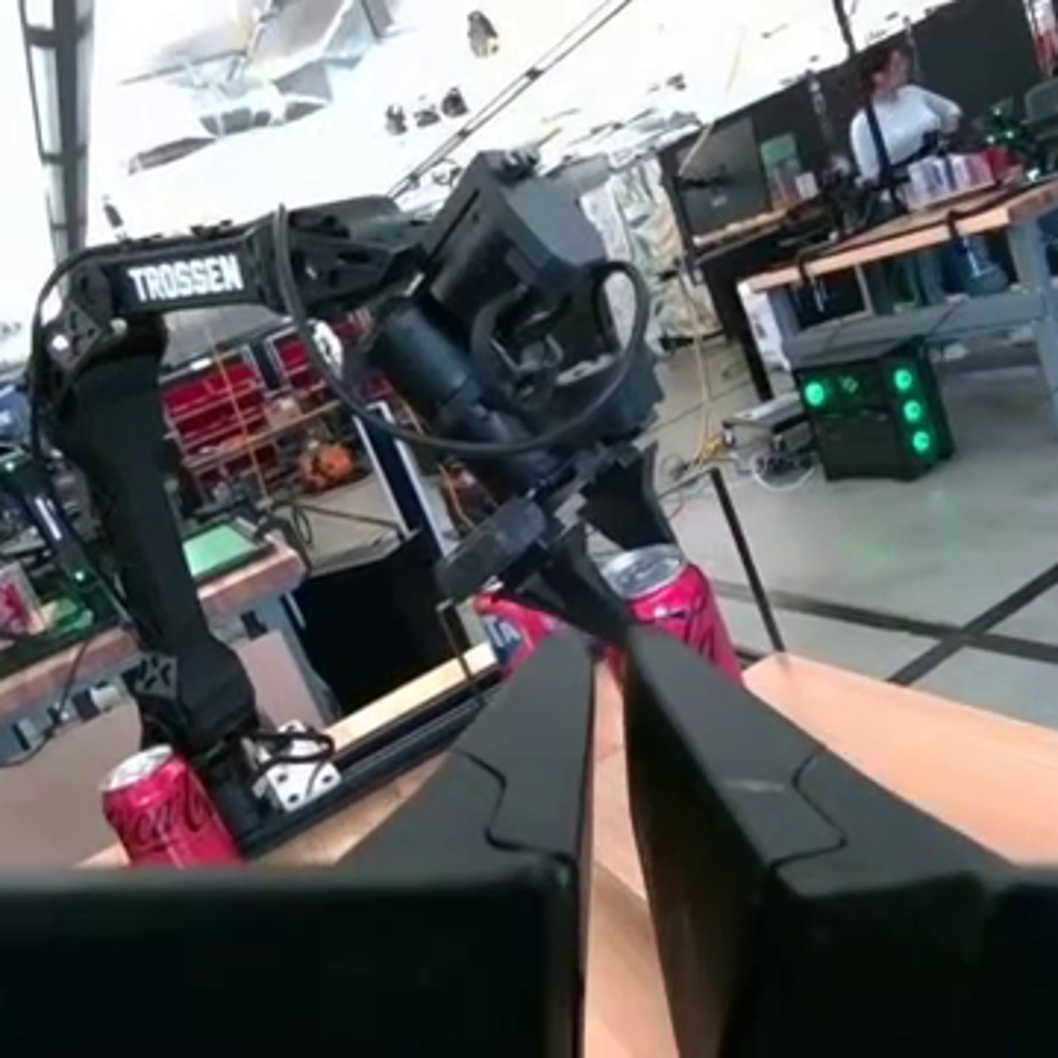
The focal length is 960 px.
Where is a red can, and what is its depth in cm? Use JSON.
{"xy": [157, 809], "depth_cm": 66.7}
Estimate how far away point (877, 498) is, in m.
3.73
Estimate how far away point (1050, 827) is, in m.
0.39
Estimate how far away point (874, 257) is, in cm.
360.6
